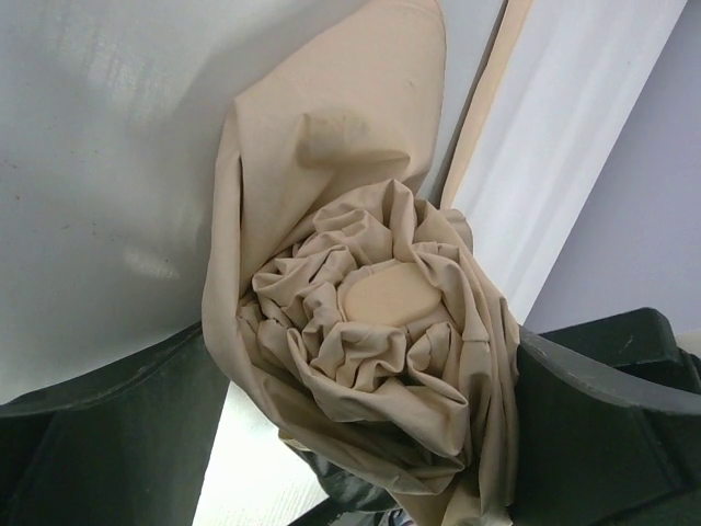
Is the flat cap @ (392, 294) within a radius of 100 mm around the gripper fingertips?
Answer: yep
